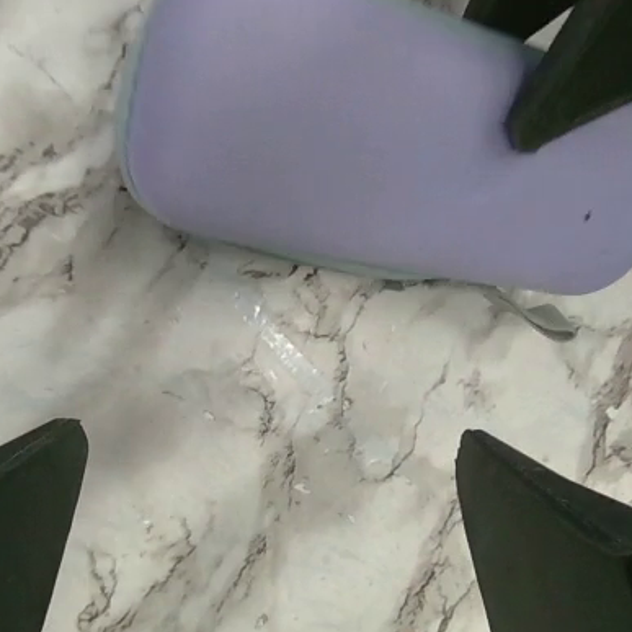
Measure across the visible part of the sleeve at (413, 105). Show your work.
Real span ~ 7.0 cm
Endpoints: (373, 269), (437, 12)
Span in pixels = sqrt((437 - 373)**2 + (269 - 12)**2) = 265 px
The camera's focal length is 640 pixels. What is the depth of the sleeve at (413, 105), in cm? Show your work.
Distance = focal length * real span / span in pixels = 640 * 7.0 / 265 = 16.9 cm
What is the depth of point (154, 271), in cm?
21.4
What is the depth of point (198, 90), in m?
0.15
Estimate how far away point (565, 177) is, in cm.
18.8
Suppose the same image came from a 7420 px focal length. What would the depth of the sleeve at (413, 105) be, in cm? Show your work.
Distance = focal length * real span / span in pixels = 7420 * 7.0 / 265 = 196.0 cm
